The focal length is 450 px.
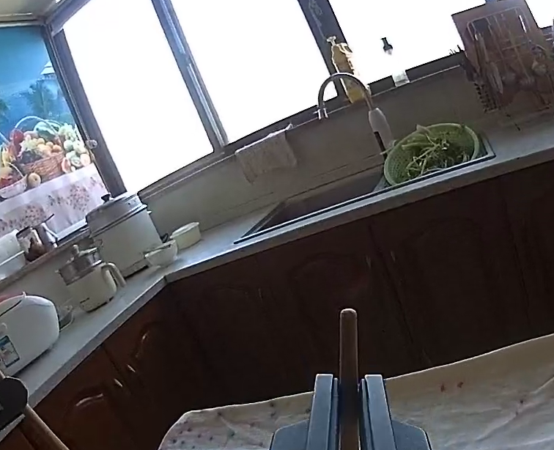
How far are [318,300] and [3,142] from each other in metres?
1.606

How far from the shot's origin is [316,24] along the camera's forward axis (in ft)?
5.739

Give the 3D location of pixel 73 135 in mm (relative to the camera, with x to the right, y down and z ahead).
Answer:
(-1093, -488, 2213)

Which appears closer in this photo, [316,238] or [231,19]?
[316,238]

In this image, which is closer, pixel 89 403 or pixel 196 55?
pixel 89 403

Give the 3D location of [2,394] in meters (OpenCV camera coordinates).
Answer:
(-0.150, 0.083, 0.196)

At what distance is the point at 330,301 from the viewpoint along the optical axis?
1.292 m

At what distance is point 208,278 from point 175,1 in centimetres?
139.6

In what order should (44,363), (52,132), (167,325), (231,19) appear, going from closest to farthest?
(44,363) → (167,325) → (231,19) → (52,132)

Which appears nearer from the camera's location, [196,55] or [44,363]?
[44,363]

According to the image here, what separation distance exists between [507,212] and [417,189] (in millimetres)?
239

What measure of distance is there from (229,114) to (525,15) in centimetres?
133.1

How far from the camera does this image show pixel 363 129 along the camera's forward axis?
1.622 metres

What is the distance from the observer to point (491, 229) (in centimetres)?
105.3

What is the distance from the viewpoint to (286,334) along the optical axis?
54.52 inches

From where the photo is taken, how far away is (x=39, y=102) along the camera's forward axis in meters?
2.047

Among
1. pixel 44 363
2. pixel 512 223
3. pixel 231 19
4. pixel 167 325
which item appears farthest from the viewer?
pixel 231 19

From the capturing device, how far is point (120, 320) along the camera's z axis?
4.112ft

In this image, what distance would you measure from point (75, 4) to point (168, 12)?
24.29 inches

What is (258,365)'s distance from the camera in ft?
4.825

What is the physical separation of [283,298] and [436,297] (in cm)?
45.3

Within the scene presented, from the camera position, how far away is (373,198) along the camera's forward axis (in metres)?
1.180

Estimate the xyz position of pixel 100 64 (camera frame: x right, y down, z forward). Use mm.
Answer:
(-972, -871, 2207)
